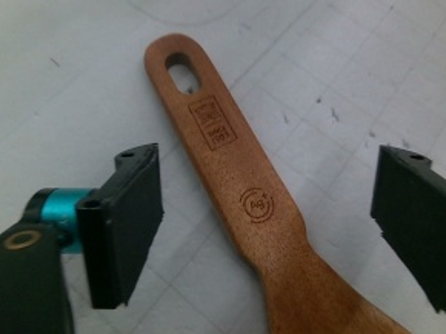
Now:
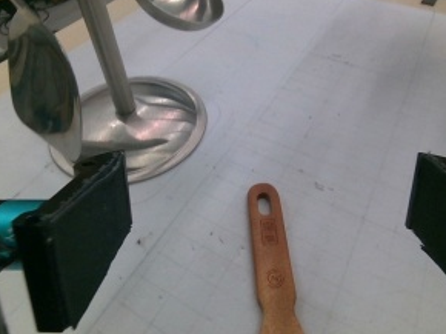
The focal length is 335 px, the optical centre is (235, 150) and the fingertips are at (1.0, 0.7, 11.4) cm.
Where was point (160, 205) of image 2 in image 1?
[230, 36]
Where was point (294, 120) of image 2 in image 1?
out of view
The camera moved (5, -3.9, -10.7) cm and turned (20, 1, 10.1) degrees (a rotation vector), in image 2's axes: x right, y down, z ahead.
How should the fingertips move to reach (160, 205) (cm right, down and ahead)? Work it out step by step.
Same point in image 1: (230, 36)
Lens distortion: small
Without the rotation = (230, 36) rotated by (-20, -1, -10.1) degrees = (216, 159)
Disparity in x = 216 - 160 = 56 px
Pixels from centre = 216 - 235 = -19 px
Depth = (focal length * move right - pixels from centre * move ahead) / disparity = (335 * 5 - (-19) * (-10.7)) / 56 = (1675 - 203.3) / 56 = 1471.7 / 56 = 26.3 cm
Right of the camera = (x - centre x) * depth / focal length = (160 - 235) * 26.3 / 335 = -5.9 cm
Down from the camera = (y - centre y) * depth / focal length = (205 - 150) * 26.3 / 335 = 4.3 cm
From the fingertips = (right, down, depth) - fingertips = (-5.9, 4.3, 26.3) - (1.0, 0.7, 11.4) = (-6.9, 3.6, 14.9) cm
Between the fingers? no
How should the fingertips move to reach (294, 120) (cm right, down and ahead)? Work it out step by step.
Same point in image 1: out of view, so can't triangulate
Depth by eye: about 32.7 cm
Right of the camera = (x - centre x) * depth / focal length = (294 - 235) * 32.7 / 335 = 5.8 cm
Down from the camera = (y - centre y) * depth / focal length = (120 - 150) * 32.7 / 335 = -2.9 cm
From the fingertips = (right, down, depth) - fingertips = (5.8, -2.9, 32.7) - (1.0, 0.7, 11.4) = (4.8, -3.6, 21.3) cm
Between the fingers? no
